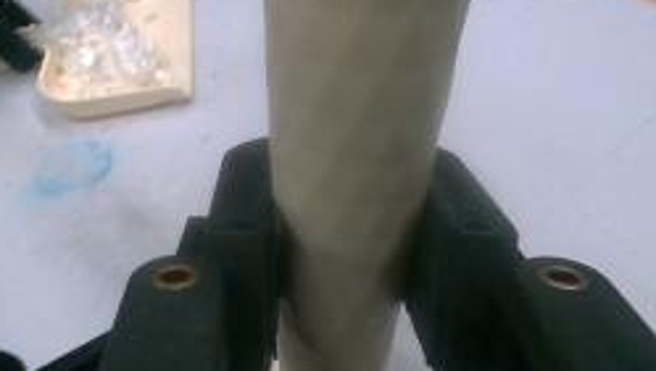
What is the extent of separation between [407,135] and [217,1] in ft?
1.401

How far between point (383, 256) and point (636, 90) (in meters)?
0.344

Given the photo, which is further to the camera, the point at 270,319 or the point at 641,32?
the point at 641,32

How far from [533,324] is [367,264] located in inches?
1.03

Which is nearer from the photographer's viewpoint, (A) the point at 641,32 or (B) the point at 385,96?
(B) the point at 385,96

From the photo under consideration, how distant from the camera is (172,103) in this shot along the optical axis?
38.4 centimetres

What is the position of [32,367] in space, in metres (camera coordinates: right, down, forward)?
(-0.141, 0.087, 0.265)

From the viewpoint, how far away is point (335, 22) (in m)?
0.064

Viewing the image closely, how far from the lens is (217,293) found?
0.068 meters

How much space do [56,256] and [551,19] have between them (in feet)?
1.204

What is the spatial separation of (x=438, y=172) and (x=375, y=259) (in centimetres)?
1.8

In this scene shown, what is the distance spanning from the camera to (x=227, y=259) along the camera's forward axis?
77 millimetres

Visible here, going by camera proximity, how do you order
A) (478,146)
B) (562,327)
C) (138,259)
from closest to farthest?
1. (562,327)
2. (138,259)
3. (478,146)

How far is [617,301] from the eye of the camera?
7.0 cm

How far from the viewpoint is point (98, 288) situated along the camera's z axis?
292mm

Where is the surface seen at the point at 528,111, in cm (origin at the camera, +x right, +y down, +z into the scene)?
(12.3, -4.6, 36.1)

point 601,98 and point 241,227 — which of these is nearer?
point 241,227

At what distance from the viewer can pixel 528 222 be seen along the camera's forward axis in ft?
1.012

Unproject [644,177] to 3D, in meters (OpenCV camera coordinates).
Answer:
(0.172, -0.005, 0.324)

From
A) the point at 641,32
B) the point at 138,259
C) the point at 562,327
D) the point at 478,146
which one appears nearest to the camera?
the point at 562,327

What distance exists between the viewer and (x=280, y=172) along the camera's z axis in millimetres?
82

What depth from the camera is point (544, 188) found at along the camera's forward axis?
1.058 ft

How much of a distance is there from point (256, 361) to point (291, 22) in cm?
4.7
